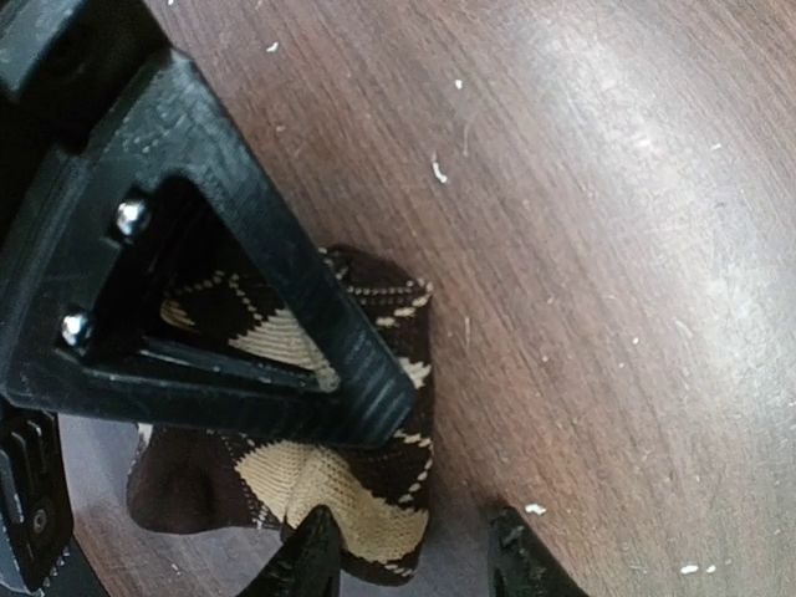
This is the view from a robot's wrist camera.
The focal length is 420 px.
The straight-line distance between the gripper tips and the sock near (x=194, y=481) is 0.07 metres.
